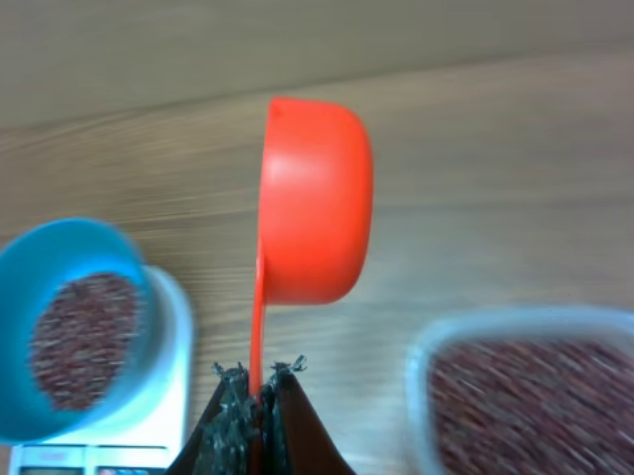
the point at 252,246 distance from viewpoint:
41.1 centimetres.
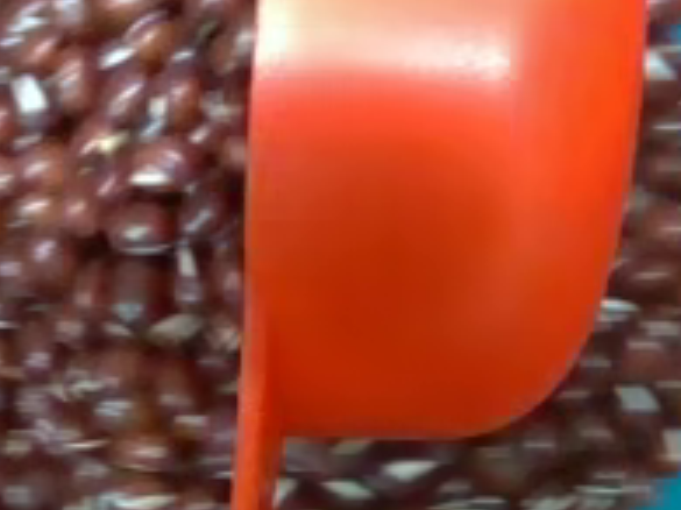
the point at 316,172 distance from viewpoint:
8.9 centimetres.
